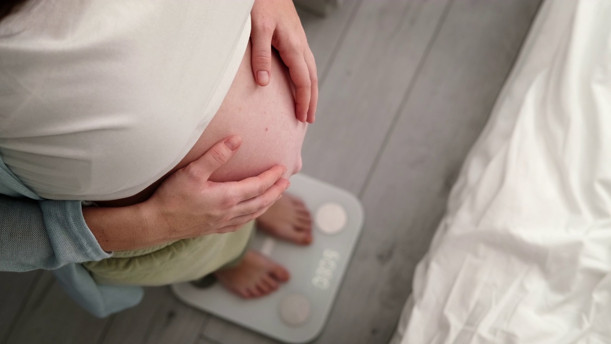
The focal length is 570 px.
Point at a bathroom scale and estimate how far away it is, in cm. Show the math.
Pixel: (301, 263)
Opposite edges: (241, 324), (359, 201)
Size in the image = sqrt((359 - 241)^2 + (324 - 201)^2) = 170 px
Physical size ≈ 32.0 cm
Depth = focal length * physical size / size in the image = 570 * 32.0 / 170 = 107.3 cm
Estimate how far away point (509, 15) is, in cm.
118.1
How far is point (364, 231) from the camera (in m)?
1.10
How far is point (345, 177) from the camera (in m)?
1.13
